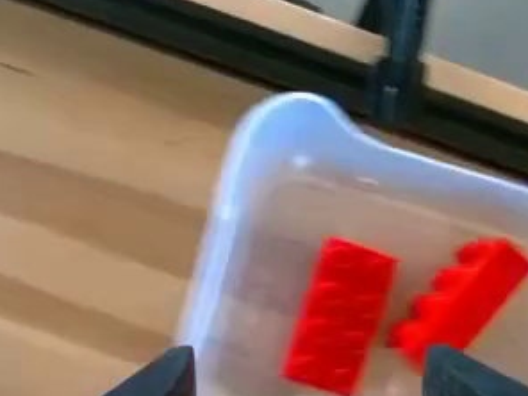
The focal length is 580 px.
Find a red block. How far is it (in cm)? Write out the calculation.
Pixel: (354, 270)
Edges: (316, 386), (363, 246)
Size in the image = √((363 − 316)² + (386 − 246)²) = 148 px
Real size ≈ 6.3 cm
Depth = focal length × real size / size in the image = 580 × 6.3 / 148 = 24.7 cm
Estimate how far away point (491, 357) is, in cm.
27.8
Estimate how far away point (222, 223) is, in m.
0.198
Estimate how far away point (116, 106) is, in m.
0.273
